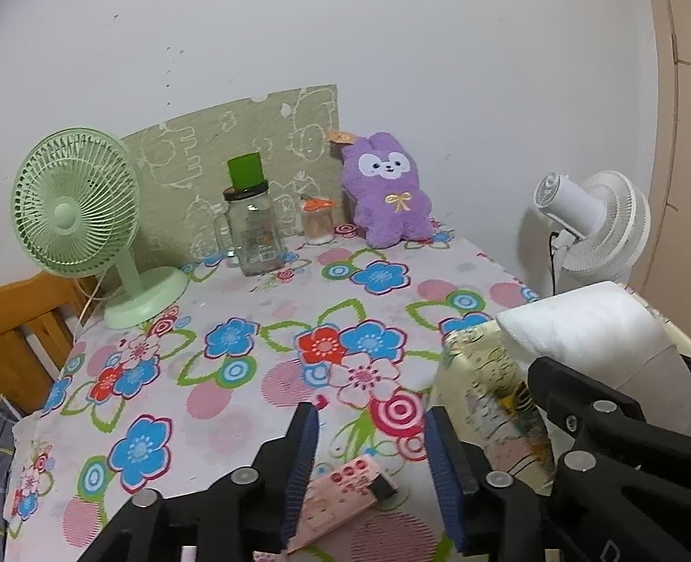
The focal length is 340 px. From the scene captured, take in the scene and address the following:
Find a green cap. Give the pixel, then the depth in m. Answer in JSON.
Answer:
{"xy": [245, 172], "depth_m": 0.476}

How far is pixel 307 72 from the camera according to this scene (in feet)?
1.78

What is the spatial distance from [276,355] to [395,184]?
34.8cm

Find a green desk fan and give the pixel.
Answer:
(82, 214)

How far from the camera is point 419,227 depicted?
1.858ft

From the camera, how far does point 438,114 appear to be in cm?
62.9

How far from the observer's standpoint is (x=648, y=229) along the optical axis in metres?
0.51

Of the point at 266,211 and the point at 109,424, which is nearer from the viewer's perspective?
the point at 109,424

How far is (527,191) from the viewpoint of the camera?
761mm

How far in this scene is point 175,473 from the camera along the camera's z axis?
24.3 cm

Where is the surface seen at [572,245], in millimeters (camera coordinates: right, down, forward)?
(519, -98, 664)

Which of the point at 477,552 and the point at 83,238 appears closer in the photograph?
the point at 477,552

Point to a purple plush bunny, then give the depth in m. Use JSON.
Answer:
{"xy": [390, 192], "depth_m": 0.553}

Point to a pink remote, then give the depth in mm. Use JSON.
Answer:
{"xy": [343, 497], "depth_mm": 207}

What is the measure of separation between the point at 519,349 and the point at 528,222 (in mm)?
820

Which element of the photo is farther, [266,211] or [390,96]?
[390,96]

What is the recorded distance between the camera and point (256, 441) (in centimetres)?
26.9

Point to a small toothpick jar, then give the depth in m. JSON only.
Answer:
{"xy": [318, 220], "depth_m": 0.592}

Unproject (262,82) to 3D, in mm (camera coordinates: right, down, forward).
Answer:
(-153, -361, 532)

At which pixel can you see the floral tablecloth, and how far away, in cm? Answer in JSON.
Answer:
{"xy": [254, 381], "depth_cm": 33.7}

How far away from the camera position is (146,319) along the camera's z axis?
18.73 inches

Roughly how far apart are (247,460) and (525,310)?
0.25 metres

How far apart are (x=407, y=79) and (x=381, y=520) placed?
695 mm
